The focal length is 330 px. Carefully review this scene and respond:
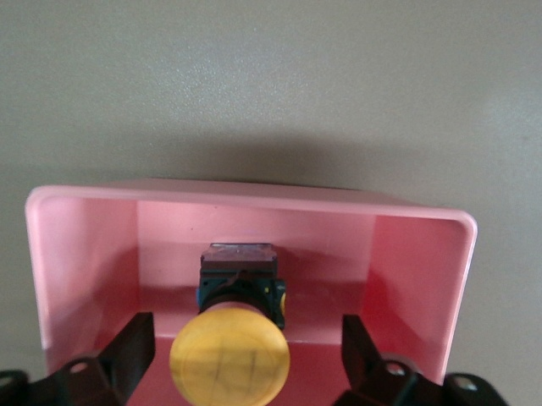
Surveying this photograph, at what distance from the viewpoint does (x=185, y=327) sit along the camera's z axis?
106 mm

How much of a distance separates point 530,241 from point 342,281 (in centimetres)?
11.4

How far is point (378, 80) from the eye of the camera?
0.169m

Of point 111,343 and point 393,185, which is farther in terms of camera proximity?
point 393,185

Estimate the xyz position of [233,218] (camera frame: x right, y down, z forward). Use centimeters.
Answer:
(-2.2, 0.8, 17.9)

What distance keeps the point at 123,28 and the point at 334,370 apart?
0.687 feet

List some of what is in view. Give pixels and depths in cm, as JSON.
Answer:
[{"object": "yellow button", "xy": [229, 359], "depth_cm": 10.3}, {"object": "pink tray", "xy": [85, 245], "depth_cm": 12.6}]

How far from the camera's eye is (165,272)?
184mm

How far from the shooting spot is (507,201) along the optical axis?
186 mm

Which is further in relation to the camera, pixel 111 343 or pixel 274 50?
pixel 274 50

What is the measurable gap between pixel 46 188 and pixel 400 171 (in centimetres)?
16.1

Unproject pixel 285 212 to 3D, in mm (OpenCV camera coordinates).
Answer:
(7, 5, 180)

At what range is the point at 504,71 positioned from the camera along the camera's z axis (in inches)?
6.73

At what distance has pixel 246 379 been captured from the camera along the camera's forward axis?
0.104m

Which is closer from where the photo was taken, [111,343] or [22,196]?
[111,343]

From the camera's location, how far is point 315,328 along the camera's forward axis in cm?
19.6

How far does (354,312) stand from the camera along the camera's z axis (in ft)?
0.642

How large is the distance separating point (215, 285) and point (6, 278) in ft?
0.431
